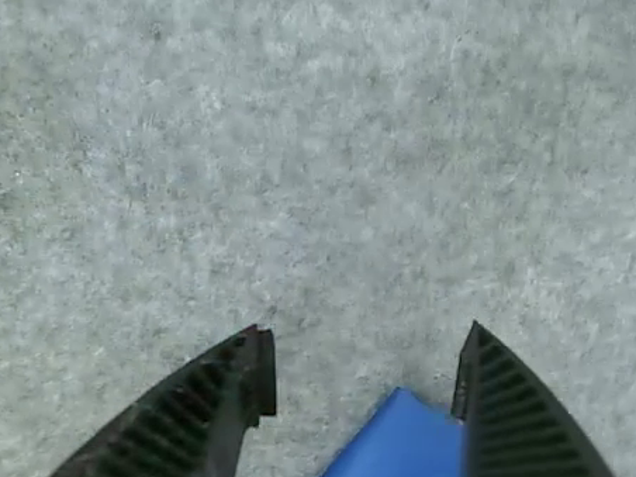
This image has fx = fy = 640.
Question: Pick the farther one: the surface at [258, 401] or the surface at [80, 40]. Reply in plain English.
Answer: The surface at [80, 40], I'd say.

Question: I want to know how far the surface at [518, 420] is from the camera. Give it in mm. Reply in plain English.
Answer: 103 mm from the camera.

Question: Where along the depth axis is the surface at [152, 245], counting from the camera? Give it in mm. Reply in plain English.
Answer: Maybe 217 mm.

